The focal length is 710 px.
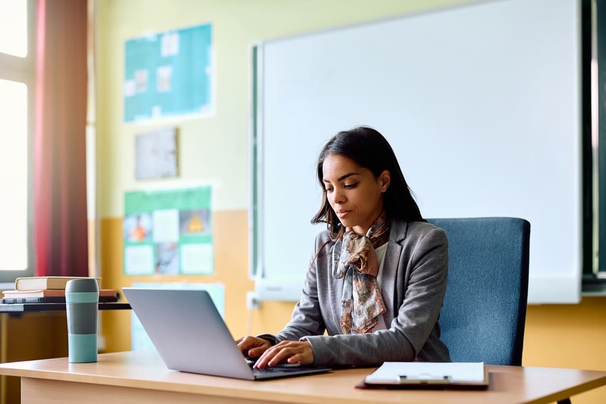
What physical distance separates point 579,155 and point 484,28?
0.61 metres

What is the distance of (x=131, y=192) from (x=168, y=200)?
0.26m

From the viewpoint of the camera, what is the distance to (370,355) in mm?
1370

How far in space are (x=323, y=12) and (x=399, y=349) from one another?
6.84ft

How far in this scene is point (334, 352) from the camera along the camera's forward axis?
132 cm

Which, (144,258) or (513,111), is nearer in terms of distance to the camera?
(513,111)

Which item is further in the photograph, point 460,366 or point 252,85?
point 252,85

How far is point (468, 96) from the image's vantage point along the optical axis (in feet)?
8.87

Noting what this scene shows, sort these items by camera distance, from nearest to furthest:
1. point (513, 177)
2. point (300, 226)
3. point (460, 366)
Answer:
point (460, 366) → point (513, 177) → point (300, 226)

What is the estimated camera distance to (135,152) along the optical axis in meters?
3.69

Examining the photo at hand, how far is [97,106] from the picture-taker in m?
3.84

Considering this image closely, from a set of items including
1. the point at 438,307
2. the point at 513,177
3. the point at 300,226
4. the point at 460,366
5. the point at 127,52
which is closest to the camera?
the point at 460,366

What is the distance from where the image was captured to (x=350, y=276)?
164cm

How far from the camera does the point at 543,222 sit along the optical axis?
8.24 ft

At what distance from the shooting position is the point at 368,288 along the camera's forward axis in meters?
1.61

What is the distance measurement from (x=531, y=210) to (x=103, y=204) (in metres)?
2.26

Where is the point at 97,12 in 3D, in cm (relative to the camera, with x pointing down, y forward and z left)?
(-102, 385, 111)

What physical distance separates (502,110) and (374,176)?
1159mm

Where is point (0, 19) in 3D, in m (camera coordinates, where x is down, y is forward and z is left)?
(-0.88, 3.46, 1.46)

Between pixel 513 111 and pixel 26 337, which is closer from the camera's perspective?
pixel 513 111

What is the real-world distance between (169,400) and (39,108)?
262cm

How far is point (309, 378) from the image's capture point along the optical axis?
47.0 inches

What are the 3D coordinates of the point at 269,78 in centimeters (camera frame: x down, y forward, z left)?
(-56, 322, 15)
